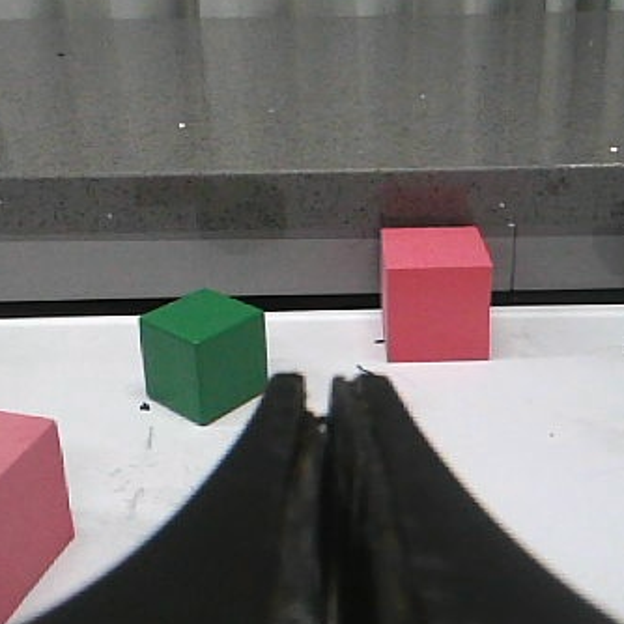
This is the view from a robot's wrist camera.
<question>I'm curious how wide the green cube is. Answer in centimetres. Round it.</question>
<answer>6</answer>
